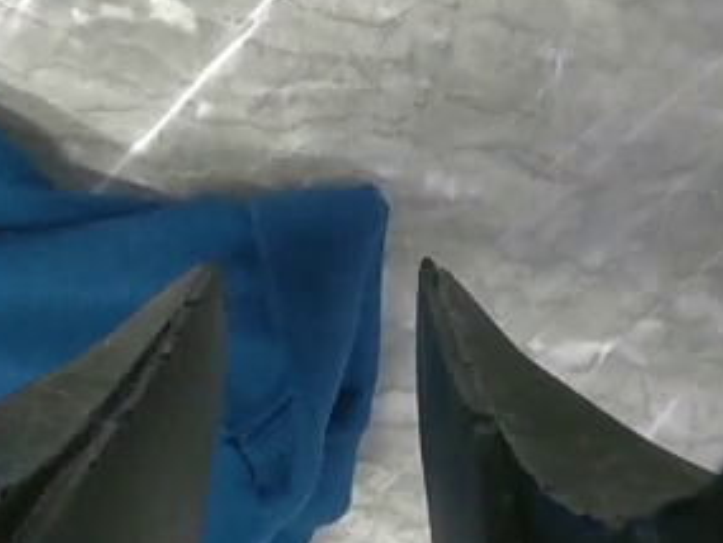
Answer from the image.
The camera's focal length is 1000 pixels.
* **the surface at (610, 229) distance from viewpoint (inches):** 7.6
* **camera range to the surface at (178, 237) (inches):** 7.3
* **the surface at (341, 300) camera distance (inches):** 7.5
* **the surface at (216, 77) distance from lens (inches):** 6.9
* **the surface at (627, 468) depth estimate (inches):** 3.0
* **range the surface at (216, 77) to the surface at (627, 468) (inches):** 4.7
* **the surface at (341, 237) depth (inches):** 7.4
